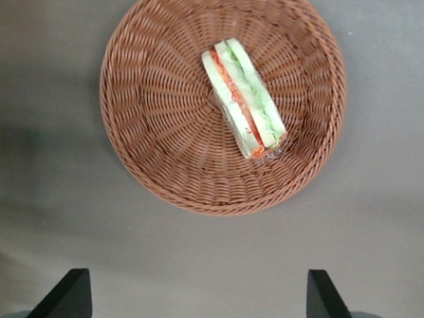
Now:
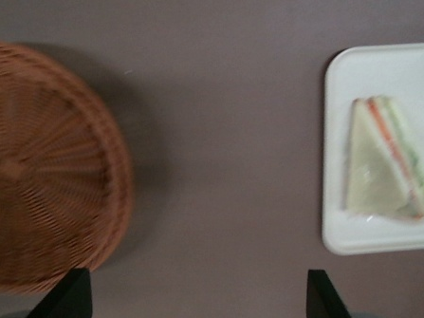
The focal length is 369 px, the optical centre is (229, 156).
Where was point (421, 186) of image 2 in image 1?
out of view
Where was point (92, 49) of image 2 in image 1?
[327, 5]
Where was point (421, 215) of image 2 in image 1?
out of view
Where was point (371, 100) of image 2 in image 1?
out of view
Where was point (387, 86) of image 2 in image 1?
out of view
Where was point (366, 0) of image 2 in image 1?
out of view
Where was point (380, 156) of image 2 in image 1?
out of view
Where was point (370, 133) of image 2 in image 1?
out of view
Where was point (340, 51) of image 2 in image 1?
out of view
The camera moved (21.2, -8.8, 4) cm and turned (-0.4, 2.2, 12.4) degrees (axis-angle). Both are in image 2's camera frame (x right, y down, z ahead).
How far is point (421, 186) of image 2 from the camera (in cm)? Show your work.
Match in image 1: out of view, so can't triangulate
Estimated depth ≈ 47.2 cm
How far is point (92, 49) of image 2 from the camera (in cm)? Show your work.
Match in image 1: (327, 5)
Lens distortion: small
Corrected for the turn = (327, 5) rotated by (0.4, -2.2, -12.4) degrees = (278, -13)
Shift in x = 278 − 92 = 186 px
Pixels from centre = 278 − 229 = 49 px
Depth = (focal length × move right − pixels from centre × move ahead) / shift = (369 × 21.2 − 49 × 4) / 186 = (7822.8 − 196) / 186 = 7626.8 / 186 = 41.0 cm
